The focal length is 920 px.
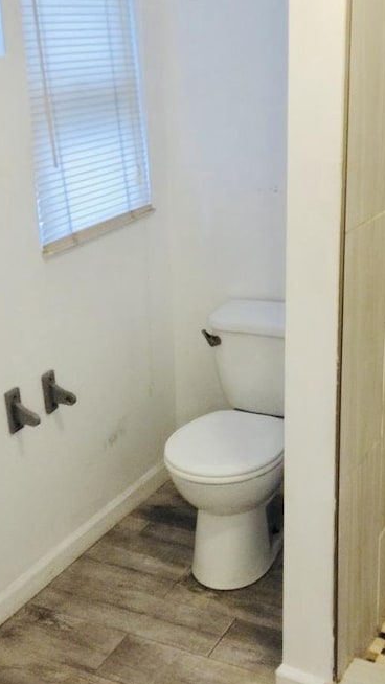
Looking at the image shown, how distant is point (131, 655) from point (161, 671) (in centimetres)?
11

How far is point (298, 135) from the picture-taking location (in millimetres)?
1863

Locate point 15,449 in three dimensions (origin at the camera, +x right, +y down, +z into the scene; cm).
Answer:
(-49, 30, 259)

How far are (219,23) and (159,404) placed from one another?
1306 mm

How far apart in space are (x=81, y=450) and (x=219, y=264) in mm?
773

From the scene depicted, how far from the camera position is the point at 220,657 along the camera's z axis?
2.45m

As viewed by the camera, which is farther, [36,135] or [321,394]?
[36,135]

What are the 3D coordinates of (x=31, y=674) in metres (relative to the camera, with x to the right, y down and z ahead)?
(-0.41, 0.85, 2.42)

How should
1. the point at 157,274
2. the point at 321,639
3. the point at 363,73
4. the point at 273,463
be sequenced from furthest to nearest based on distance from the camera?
the point at 157,274 → the point at 273,463 → the point at 321,639 → the point at 363,73

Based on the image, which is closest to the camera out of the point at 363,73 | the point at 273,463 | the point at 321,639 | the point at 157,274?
the point at 363,73

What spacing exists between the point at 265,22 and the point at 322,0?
1073 mm

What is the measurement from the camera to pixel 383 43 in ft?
6.34

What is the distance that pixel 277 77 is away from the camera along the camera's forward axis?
2816 mm

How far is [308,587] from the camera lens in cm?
219

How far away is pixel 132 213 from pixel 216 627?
4.22 ft

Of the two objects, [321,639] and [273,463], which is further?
[273,463]

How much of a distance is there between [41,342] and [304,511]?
3.07 feet

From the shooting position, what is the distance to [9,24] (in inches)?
92.5

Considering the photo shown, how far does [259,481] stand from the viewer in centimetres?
259

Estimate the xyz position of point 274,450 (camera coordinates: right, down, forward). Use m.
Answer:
(0.24, 0.31, 2.64)

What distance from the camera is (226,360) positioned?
2932 millimetres

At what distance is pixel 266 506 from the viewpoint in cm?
283

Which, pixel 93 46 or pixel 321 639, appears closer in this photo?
pixel 321 639
